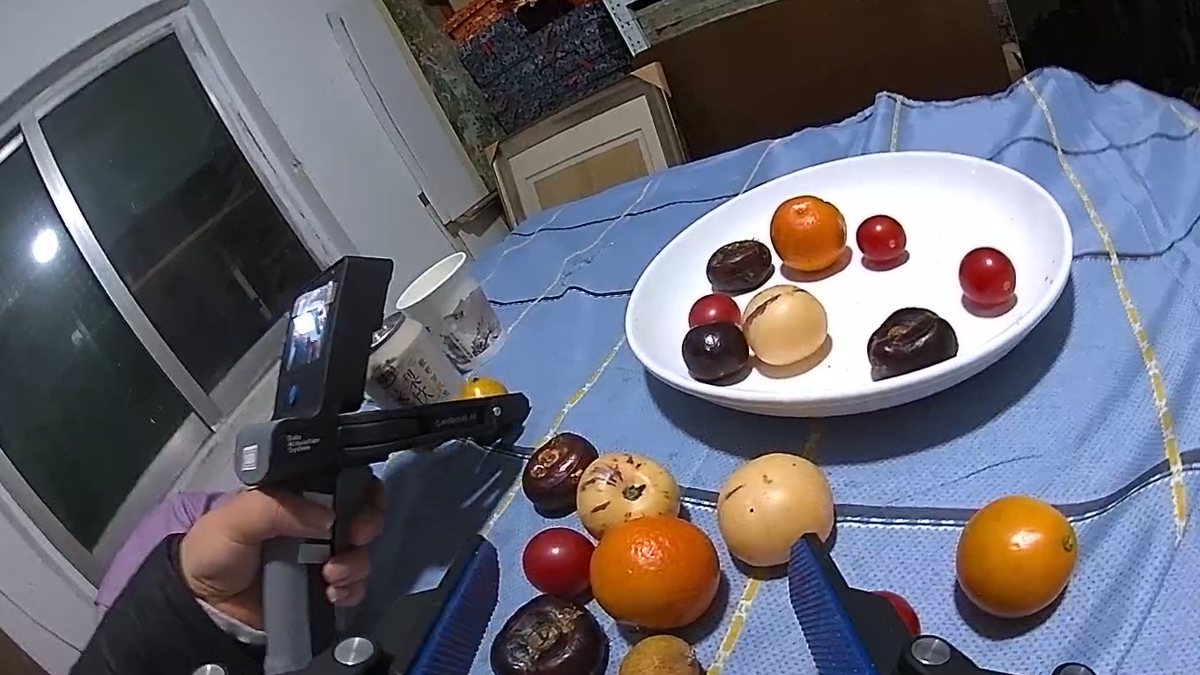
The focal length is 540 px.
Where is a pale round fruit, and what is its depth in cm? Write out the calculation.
Location: (776, 498)
Edges: (721, 535), (828, 482)
Size in the image = √((828 - 721)² + (535 - 482)²) = 119 px
Real size ≈ 4.2 cm
Distance = focal length × real size / size in the image = 540 × 4.2 / 119 = 19.1 cm
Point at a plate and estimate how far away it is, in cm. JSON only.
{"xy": [952, 203], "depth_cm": 29.1}
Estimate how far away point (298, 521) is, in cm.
20.4
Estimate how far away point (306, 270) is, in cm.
128.7
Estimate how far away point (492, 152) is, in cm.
152.6
